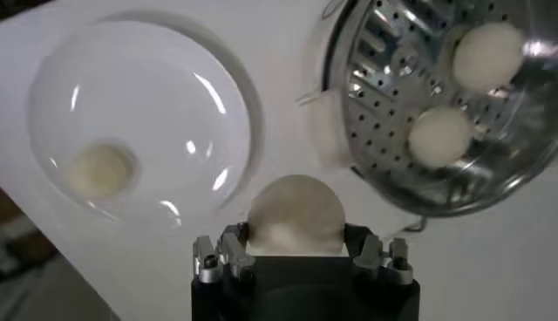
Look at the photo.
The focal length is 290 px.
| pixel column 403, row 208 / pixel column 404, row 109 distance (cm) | 12.6 |
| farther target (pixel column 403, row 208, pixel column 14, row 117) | pixel column 14, row 117 |
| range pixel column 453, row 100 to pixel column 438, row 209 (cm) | 14.4 |
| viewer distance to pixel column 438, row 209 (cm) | 34.2 |
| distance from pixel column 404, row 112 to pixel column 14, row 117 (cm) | 54.1 |
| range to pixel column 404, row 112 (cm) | 36.6 |
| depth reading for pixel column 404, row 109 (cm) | 36.5 |
